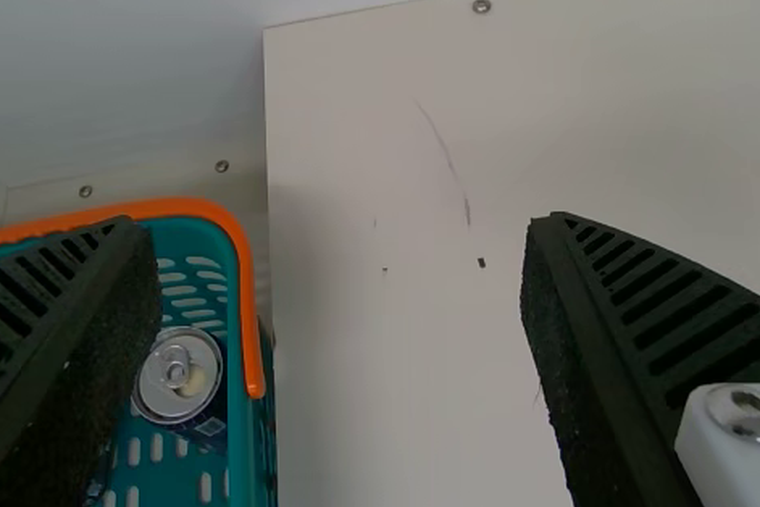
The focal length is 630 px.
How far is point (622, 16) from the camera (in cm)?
45.2
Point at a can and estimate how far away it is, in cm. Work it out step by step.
Location: (179, 394)
Edges: (173, 431), (216, 341)
Size in pixels = √((216 − 173)² + (431 − 341)²) = 100 px
Real size ≈ 5.1 cm
Depth = focal length × real size / size in pixels = 630 × 5.1 / 100 = 32.1 cm
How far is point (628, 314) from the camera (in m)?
0.090
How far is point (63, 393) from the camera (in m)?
0.079
